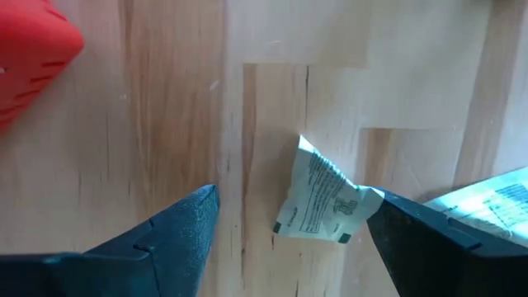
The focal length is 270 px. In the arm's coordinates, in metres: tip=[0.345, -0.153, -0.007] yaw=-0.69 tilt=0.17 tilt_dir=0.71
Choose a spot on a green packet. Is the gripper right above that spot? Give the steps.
Green packet: pixel (328, 206)
Where the gripper would land: (294, 195)
Gap right in the image: about 0.012 m
Gap up in the image: about -0.002 m
Image right, in the arm's axes = (cos(yaw), sin(yaw)) = (cos(-0.69), sin(-0.69)) = (0.771, -0.637)
Image up, in the arm's axes = (-sin(yaw), cos(yaw)) = (0.637, 0.771)
Move = gap right * image right + gap up * image up = 0.012 * (0.771, -0.637) + (-0.002) * (0.637, 0.771) = (0.008, -0.009) m
Goal = tip + move = (0.345, -0.153) + (0.008, -0.009) = (0.353, -0.162) m
Length of the move = sqrt(0.008^2 + (-0.009)^2) = 0.012 m
Lined up (within 0.02 m)? 0.012 < 0.02, so yes
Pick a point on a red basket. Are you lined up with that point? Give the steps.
Red basket: pixel (41, 40)
Where the gripper would land: (294, 195)
Gap right in the image: about -0.078 m
Gap up in the image: about 0.055 m
Image right, in the arm's axes = (cos(yaw), sin(yaw)) = (cos(-0.69), sin(-0.69)) = (0.771, -0.637)
Image up, in the arm's axes = (-sin(yaw), cos(yaw)) = (0.637, 0.771)
Move = gap right * image right + gap up * image up = -0.078 * (0.771, -0.637) + 0.055 * (0.637, 0.771) = (-0.025, 0.092) m
Goal = tip + move = (0.345, -0.153) + (-0.025, 0.092) = (0.320, -0.061) m
Length of the move = sqrt((-0.025)^2 + 0.092^2) = 0.095 m
Lined up (within 0.02 m)? 0.095 >= 0.02, so no
